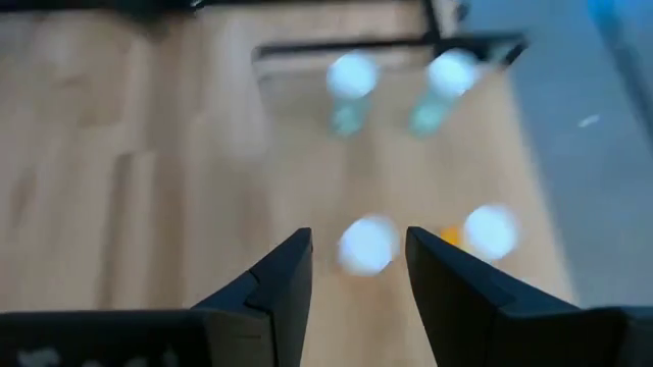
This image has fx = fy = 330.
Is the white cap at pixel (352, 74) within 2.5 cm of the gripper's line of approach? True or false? false
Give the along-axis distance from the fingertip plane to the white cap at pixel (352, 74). 10.9 cm
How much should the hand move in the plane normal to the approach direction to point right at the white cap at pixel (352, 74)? 0.1 cm right / 4.7 cm up
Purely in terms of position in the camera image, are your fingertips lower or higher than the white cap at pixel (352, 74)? lower
